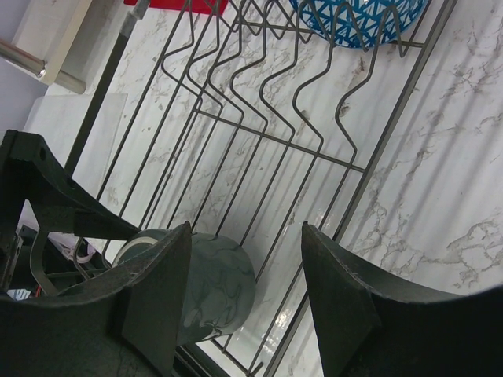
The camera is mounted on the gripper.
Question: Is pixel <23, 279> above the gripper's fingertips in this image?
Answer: No

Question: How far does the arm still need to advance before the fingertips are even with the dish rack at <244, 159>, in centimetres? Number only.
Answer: 15.6

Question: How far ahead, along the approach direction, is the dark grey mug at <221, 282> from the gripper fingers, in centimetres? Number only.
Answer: 1.5

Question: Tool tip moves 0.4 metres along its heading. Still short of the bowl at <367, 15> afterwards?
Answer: No

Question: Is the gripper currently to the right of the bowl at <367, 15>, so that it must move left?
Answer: No

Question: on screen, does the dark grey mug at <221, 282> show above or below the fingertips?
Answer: Below

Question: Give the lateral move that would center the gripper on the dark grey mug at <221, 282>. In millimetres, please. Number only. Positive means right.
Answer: -20

